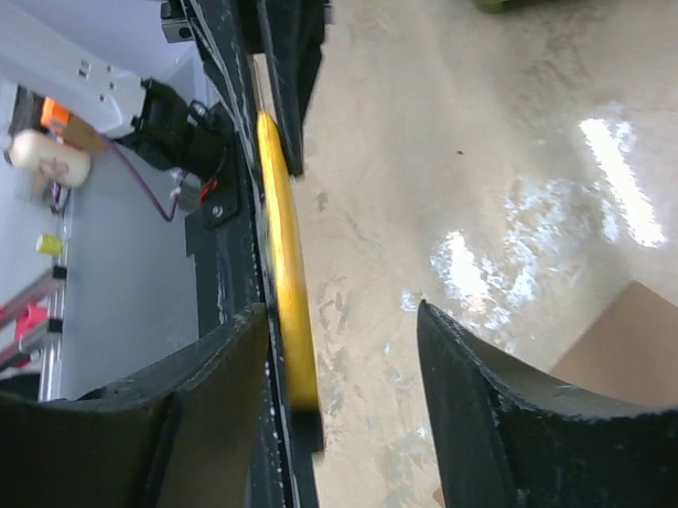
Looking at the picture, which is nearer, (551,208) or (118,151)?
(551,208)

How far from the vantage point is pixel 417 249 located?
400mm

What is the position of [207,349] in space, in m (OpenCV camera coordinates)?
(-0.030, 0.022, 0.099)

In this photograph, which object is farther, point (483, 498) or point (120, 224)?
point (120, 224)

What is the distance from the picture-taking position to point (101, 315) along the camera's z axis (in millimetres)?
736

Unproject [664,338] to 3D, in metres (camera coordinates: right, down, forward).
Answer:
(0.190, 0.050, 0.247)

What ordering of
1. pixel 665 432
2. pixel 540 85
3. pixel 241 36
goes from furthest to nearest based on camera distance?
pixel 540 85 > pixel 241 36 > pixel 665 432

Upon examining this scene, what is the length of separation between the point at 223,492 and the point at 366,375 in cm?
31.6

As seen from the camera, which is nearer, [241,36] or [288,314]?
[288,314]

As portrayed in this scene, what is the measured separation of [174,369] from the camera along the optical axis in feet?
0.287

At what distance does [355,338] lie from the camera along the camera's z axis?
41.9 centimetres

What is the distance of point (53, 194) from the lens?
37.74 inches

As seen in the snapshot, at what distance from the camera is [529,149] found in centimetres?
35.7

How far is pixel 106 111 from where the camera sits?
0.461 m

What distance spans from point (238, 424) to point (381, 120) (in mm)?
407

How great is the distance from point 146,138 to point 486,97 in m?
0.369

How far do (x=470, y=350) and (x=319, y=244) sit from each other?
383 mm

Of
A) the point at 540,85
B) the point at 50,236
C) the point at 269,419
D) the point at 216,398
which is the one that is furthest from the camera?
the point at 50,236

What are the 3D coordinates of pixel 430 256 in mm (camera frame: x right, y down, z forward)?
(83, 2, 391)

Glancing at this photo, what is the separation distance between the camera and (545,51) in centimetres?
36.9

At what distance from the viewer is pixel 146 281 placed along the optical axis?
2.202 feet

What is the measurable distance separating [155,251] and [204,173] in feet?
0.545

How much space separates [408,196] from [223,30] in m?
0.283
